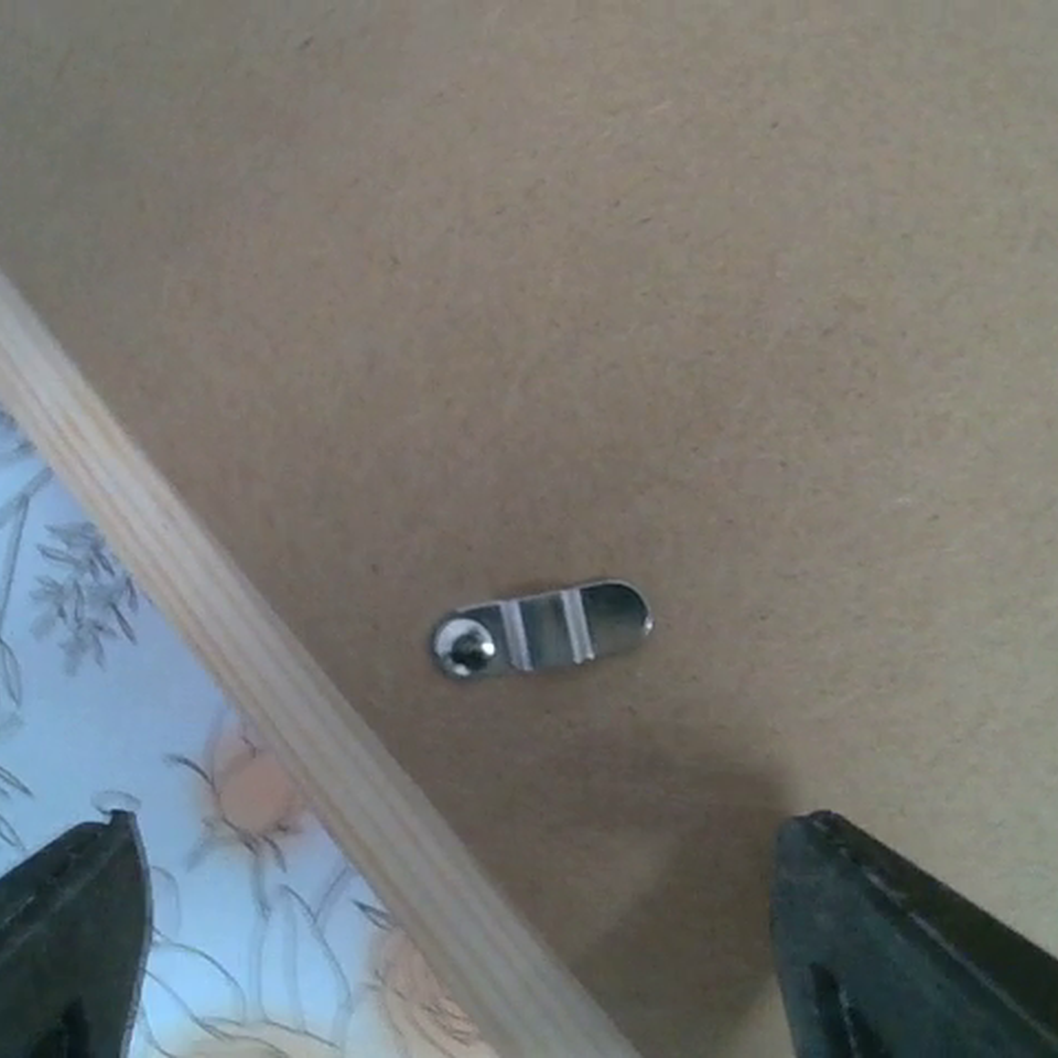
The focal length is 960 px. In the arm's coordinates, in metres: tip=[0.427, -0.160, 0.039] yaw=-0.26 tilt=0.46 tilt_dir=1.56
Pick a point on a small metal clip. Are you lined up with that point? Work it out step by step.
Small metal clip: pixel (554, 629)
Going straight down, the gripper lands at: (469, 833)
Offset right in the picture ~ 0.010 m
Offset up in the picture ~ 0.023 m
Picture right, in the arm's axes = (cos(yaw), sin(yaw)) = (cos(-0.26), sin(-0.26)) = (0.966, -0.257)
Picture up, in the arm's axes = (-sin(yaw), cos(yaw)) = (0.257, 0.966)
Move = offset right * picture right + offset up * picture up = 0.010 * (0.966, -0.257) + 0.023 * (0.257, 0.966) = (0.016, 0.020) m
Goal = tip + move = (0.427, -0.160) + (0.016, 0.020) = (0.443, -0.140) m
Distance to move = sqrt(0.016**2 + 0.020**2) = 0.026 m
Lined up (within 0.02 m)? 0.026 >= 0.02, so no
